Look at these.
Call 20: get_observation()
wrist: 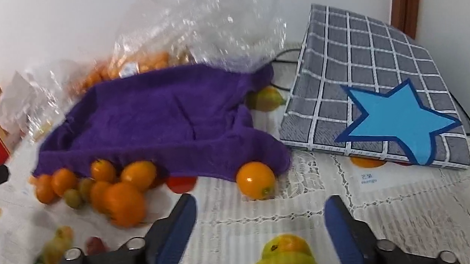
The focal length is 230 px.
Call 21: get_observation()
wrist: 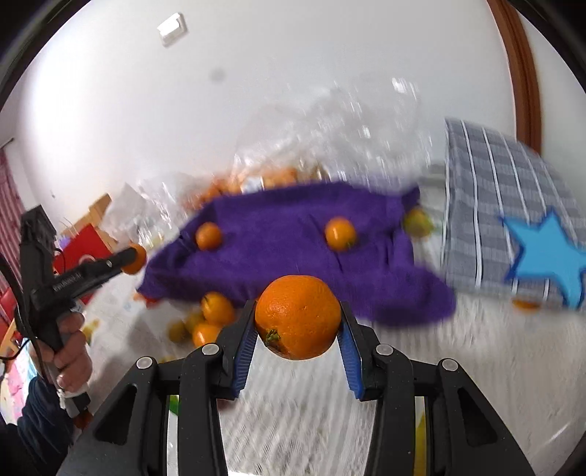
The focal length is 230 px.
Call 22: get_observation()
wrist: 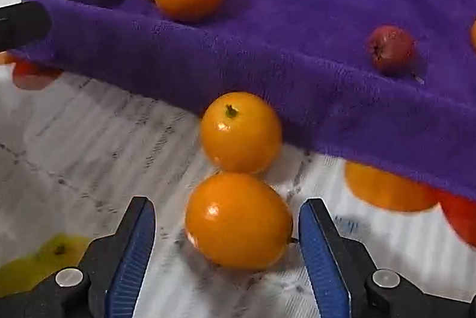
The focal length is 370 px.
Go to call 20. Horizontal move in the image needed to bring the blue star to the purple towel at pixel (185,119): left.
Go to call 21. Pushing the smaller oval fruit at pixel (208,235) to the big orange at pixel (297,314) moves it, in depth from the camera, closer
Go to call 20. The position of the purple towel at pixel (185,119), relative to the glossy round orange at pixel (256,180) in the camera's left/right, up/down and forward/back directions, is 9.6 cm to the left, 6.2 cm up and 9.7 cm forward.
